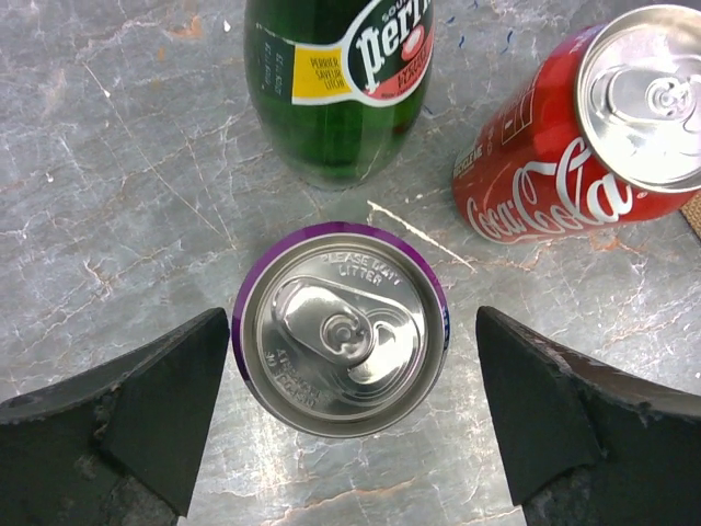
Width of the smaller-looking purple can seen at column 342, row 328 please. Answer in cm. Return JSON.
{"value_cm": 5.8}
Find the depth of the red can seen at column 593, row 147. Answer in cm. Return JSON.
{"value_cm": 11.7}
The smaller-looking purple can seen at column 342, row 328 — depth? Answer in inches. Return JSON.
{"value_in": 4.4}
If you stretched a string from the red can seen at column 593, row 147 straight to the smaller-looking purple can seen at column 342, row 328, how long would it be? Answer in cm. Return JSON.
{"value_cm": 8.5}
